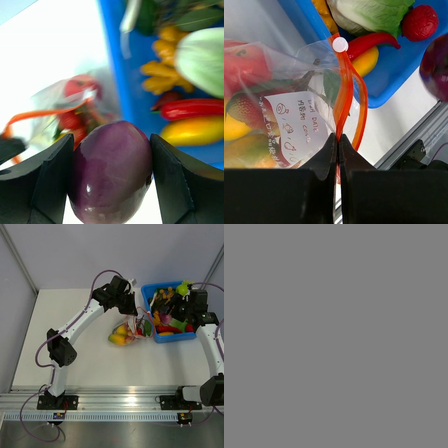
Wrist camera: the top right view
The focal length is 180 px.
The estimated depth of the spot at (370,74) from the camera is 370 mm.
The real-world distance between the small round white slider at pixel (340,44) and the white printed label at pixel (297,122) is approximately 89 mm.
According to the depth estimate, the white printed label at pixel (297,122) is 165 mm from the camera.
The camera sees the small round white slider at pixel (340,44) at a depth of 184 mm.
